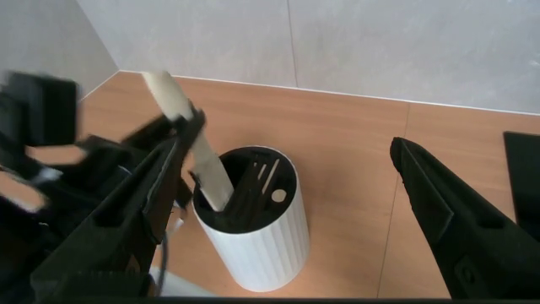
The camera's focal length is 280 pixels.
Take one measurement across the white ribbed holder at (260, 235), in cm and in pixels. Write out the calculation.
Real span ≈ 14.3 cm
Endpoints: (221, 258), (304, 211)
Span in the image = sqrt((304 - 221)^2 + (258 - 211)^2) = 95 px
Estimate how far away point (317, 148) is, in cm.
68.5
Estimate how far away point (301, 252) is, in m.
0.45
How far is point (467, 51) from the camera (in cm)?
58.9
